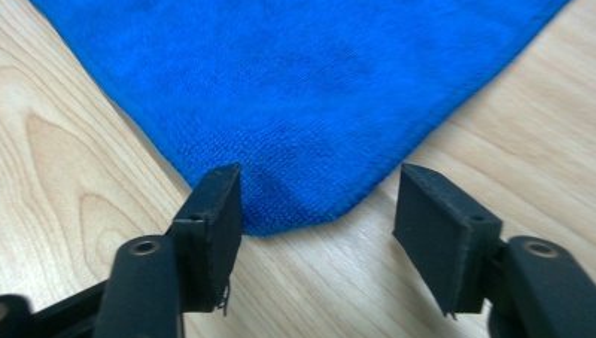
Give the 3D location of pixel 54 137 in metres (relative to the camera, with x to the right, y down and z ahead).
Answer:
(-0.110, -0.014, 0.143)

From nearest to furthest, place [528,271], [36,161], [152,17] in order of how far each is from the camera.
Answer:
1. [528,271]
2. [36,161]
3. [152,17]

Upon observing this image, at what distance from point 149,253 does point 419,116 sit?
0.085 meters

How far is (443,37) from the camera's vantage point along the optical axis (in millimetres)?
141

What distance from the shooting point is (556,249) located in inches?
2.47

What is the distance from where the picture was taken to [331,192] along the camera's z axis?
9.7cm

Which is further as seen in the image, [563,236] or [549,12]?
[549,12]

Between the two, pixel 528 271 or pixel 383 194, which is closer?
pixel 528 271

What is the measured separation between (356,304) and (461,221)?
0.173 feet

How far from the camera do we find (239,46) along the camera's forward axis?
0.483ft

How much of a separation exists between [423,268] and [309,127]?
0.053m

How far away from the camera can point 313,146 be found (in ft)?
0.334

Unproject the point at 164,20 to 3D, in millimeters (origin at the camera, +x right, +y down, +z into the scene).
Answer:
(-68, -76, 163)

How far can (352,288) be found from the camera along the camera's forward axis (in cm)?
10.8

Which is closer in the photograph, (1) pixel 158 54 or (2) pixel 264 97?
(2) pixel 264 97

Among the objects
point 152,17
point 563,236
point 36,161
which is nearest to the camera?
point 563,236

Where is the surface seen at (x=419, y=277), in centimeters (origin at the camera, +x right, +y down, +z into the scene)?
(4.0, 3.6, 10.8)

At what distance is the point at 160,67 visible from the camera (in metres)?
0.150

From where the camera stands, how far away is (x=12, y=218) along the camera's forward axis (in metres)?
0.128

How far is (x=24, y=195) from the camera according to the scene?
132 mm

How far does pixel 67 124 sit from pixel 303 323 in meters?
0.135

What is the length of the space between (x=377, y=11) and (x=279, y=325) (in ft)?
0.451

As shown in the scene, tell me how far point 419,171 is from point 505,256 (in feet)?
0.102
